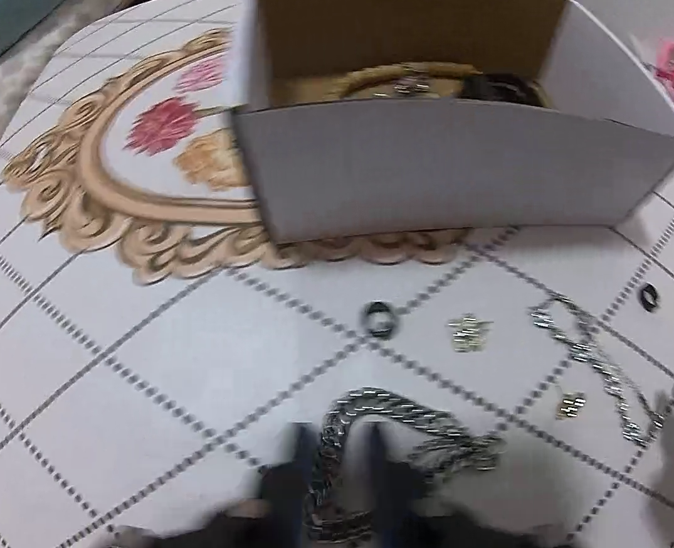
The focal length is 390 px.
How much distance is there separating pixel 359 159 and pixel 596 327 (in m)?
0.121

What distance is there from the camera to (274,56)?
0.611 feet

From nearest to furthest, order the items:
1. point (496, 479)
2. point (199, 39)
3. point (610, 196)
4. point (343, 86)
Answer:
point (496, 479), point (610, 196), point (343, 86), point (199, 39)

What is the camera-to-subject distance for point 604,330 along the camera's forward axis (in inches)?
5.42

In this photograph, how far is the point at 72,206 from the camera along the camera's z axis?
0.556 ft

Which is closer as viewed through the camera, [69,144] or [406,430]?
[406,430]

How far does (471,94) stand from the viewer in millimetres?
157

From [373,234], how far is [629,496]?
0.158 metres

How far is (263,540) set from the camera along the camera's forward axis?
0.065 m

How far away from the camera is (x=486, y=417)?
0.124 m

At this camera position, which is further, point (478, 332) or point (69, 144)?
point (69, 144)

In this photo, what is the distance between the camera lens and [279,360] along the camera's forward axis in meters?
0.134

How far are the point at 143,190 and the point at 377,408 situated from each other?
0.147 m

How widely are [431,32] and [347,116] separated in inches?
5.31

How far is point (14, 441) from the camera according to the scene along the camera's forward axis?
0.380 feet

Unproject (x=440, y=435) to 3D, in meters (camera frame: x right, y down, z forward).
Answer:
(0.036, 0.055, 0.121)

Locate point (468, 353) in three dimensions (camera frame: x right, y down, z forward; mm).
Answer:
(48, 28, 134)

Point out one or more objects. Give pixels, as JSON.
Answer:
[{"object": "heavy chain", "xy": [363, 409]}]
